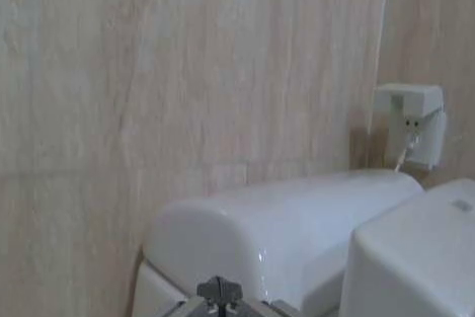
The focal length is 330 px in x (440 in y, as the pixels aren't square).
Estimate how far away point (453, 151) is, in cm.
68.8
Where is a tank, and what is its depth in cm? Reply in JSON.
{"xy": [275, 238], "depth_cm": 24.7}
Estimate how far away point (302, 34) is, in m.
0.532
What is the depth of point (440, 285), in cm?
17.9
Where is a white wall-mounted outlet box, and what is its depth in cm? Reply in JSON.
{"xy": [415, 106], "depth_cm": 61.0}
